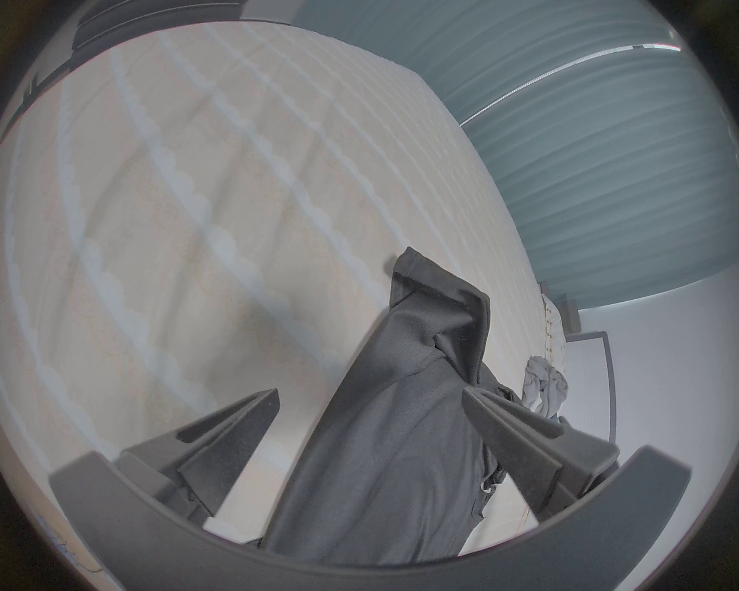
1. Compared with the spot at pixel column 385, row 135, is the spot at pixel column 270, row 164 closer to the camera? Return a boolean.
True
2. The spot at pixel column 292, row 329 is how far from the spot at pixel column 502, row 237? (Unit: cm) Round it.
70 cm
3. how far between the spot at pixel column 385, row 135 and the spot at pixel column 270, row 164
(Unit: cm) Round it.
21 cm
